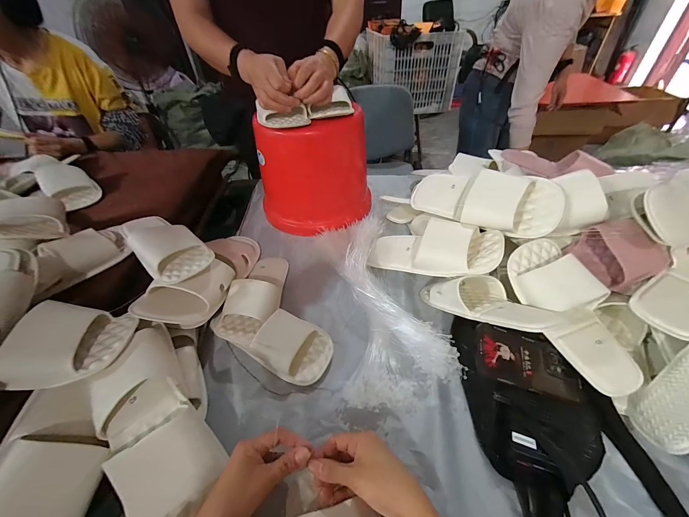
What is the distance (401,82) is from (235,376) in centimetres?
181.9

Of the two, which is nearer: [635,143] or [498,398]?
[498,398]

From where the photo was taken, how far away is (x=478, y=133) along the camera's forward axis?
4.089ft

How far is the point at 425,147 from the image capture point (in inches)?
103.69

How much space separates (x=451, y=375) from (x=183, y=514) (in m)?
0.37

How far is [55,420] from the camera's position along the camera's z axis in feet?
1.15

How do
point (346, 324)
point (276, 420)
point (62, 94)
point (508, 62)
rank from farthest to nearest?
point (508, 62) > point (62, 94) > point (346, 324) > point (276, 420)

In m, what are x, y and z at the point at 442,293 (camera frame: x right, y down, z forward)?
(0.167, 0.059, 0.495)

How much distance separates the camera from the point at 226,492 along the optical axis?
0.29m

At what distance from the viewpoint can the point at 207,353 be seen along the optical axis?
49.4 cm

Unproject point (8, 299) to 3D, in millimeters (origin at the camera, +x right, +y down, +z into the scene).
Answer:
(-490, 59, 423)

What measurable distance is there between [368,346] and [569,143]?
7.696ft

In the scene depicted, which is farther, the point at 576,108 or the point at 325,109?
the point at 576,108

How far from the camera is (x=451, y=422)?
0.40 m

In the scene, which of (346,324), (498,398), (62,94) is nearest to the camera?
(498,398)

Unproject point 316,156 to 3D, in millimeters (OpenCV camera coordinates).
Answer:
(-60, -219, 623)

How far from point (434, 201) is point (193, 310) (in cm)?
50.9

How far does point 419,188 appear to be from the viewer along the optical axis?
644mm

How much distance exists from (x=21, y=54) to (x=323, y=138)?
0.82 meters

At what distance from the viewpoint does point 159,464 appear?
33.8 centimetres

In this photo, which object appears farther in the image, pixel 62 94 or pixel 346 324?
pixel 62 94

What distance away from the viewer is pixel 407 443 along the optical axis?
38.7cm

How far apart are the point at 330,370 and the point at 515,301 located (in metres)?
0.32
